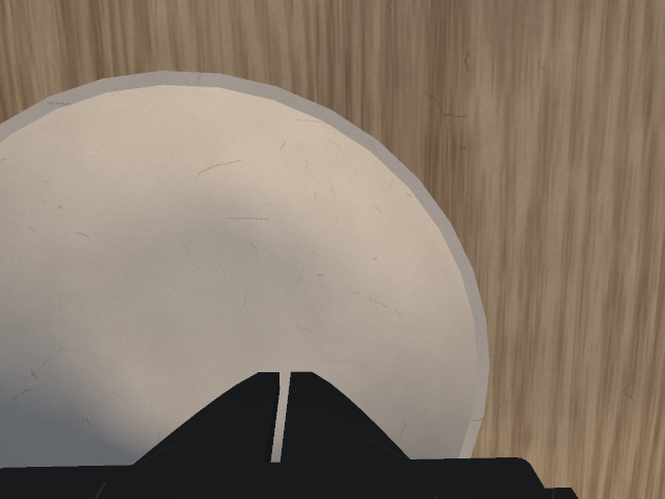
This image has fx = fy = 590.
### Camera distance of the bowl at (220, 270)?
About 171 millimeters.

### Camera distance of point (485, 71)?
About 164 millimeters.

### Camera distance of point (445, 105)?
About 165 millimeters.

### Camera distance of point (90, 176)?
About 153 millimeters.

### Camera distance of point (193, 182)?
About 161 millimeters.

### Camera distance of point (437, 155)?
About 169 millimeters.

